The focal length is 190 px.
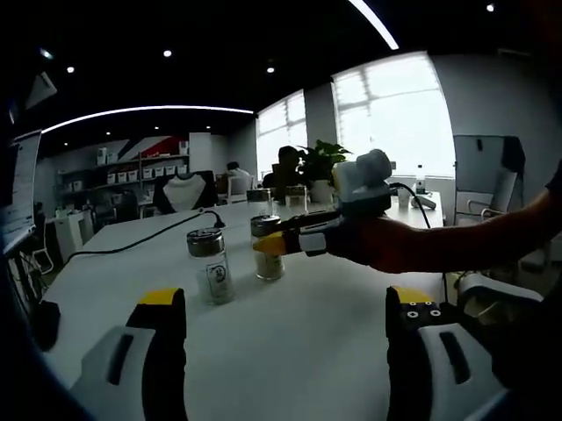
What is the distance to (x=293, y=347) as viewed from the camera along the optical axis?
0.129m

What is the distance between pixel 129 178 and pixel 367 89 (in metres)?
5.334

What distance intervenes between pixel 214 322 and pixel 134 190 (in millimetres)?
4950

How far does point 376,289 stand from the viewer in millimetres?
202

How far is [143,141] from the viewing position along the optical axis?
142.94 inches

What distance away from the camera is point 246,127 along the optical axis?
4.534 m

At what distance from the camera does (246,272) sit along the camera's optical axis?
0.921 feet

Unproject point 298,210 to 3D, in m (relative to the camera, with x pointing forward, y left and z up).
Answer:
(0.461, -0.027, -0.002)

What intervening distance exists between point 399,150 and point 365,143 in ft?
1.693

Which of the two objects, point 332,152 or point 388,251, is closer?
point 388,251

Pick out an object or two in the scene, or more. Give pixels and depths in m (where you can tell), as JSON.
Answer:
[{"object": "black cable", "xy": [143, 241]}, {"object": "potted plant", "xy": [318, 162], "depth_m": 0.998}]

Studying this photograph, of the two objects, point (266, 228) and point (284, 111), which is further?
point (284, 111)

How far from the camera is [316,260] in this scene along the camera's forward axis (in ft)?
1.032

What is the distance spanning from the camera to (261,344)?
13.3 cm

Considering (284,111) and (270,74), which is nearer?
(270,74)

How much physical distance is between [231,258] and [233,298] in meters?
0.137

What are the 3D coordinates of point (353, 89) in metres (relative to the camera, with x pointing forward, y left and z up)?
(2.286, -1.029, 1.880)

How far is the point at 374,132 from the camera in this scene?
221.5cm
